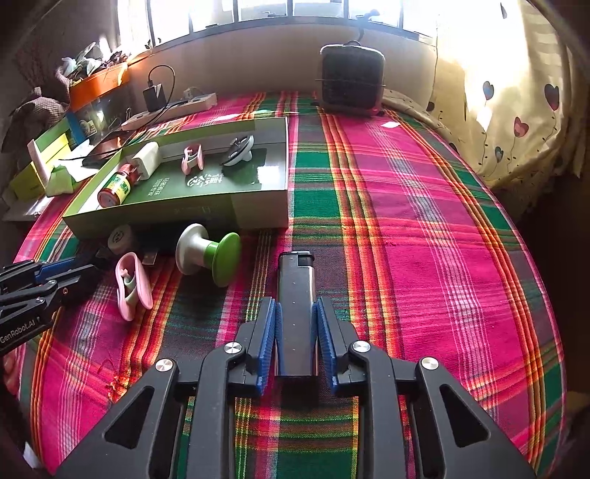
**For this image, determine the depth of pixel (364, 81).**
About 28.9cm

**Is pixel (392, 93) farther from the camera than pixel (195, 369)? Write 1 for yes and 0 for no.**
1

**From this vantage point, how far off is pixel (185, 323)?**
About 12.3cm

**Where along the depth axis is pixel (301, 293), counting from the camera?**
About 12.5cm

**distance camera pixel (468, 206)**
About 18.8cm

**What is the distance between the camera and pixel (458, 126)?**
About 38.1cm

